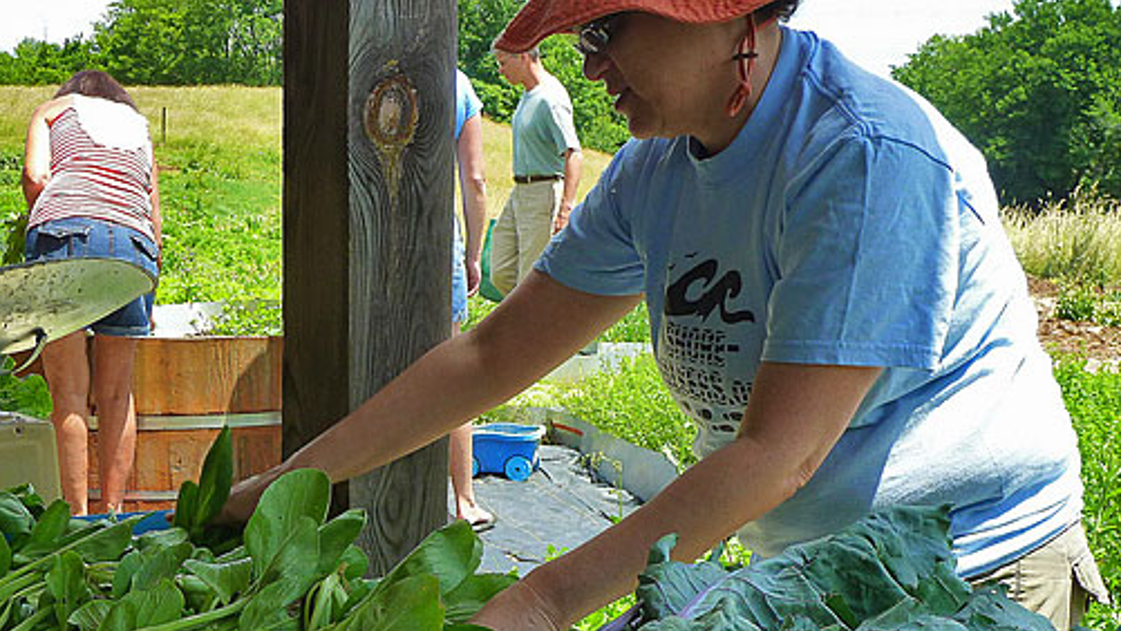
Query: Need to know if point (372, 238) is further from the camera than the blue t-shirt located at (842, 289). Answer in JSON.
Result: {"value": true}
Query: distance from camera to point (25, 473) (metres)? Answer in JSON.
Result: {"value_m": 3.0}
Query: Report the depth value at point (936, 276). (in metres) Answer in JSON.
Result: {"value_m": 2.7}
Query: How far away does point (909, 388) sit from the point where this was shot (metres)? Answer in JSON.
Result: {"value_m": 2.8}
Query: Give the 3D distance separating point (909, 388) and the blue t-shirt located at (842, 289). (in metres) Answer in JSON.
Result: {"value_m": 0.2}
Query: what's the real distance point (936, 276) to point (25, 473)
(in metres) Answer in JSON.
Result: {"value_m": 1.3}
